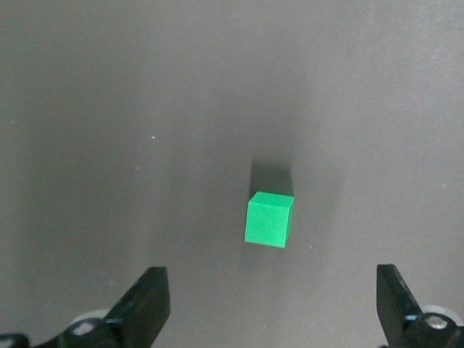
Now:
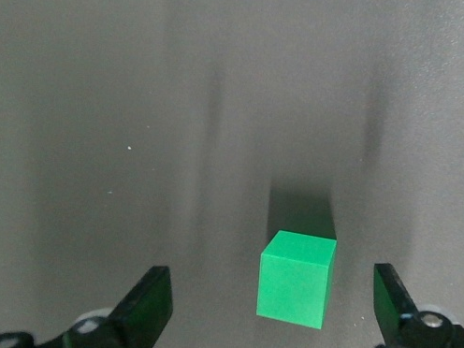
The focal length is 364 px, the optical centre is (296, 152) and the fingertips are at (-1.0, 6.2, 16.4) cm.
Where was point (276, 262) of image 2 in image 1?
[257, 207]
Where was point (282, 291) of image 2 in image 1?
[261, 226]
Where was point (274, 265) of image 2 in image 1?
[256, 209]
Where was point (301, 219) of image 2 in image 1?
[271, 182]
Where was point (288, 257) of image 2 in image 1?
[264, 204]
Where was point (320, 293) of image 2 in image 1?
[284, 225]
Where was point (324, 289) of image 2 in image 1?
[286, 223]
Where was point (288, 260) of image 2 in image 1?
[264, 206]
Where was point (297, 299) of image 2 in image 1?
[270, 230]
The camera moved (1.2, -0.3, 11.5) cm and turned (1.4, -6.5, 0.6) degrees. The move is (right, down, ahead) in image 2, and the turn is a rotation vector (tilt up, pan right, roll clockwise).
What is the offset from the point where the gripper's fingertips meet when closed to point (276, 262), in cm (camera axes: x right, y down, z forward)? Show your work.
Match in image 1: (257, 207)
Lens distortion: small
Without the rotation = (257, 207) rotated by (-1.4, 6.5, -0.6) degrees = (299, 216)
Parallax in y = 216 - 262 = -46 px
Pixels from centre = 216 - 152 = 64 px
Depth = (focal length * move down - pixels from centre * move ahead) / parallax = (364 * (-0.3) - 64 * 11.5) / (-46) = (-109.2 - 736) / (-46) = -845.2 / (-46) = 18.4 cm
Right of the camera = (x - centre x) * depth / focal length = (276 - 296) * 18.4 / 364 = -1.0 cm
Down from the camera = (y - centre y) * depth / focal length = (262 - 152) * 18.4 / 364 = 5.6 cm
From the fingertips = (right, down, depth) - fingertips = (-1.0, 5.6, 18.4) - (-1.0, 6.2, 16.4) = (0.0, -0.6, 2.0) cm
Is that point where the fingertips would close? no
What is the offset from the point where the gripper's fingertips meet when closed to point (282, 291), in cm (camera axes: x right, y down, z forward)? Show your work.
Match in image 1: (261, 226)
Lens distortion: small
Without the rotation = (261, 226) rotated by (-1.4, 6.5, -0.6) degrees = (303, 235)
Parallax in y = 235 - 291 = -56 px
Pixels from centre = 235 - 152 = 83 px
Depth = (focal length * move down - pixels from centre * move ahead) / parallax = (364 * (-0.3) - 83 * 11.5) / (-56) = (-109.2 - 954.5) / (-56) = -1063.7 / (-56) = 19.0 cm
Right of the camera = (x - centre x) * depth / focal length = (282 - 296) * 19.0 / 364 = -0.7 cm
Down from the camera = (y - centre y) * depth / focal length = (291 - 152) * 19.0 / 364 = 7.3 cm
From the fingertips = (right, down, depth) - fingertips = (-0.7, 7.3, 19.0) - (-1.0, 6.2, 16.4) = (0.3, 1.1, 2.6) cm
Is that point where the fingertips would close? no
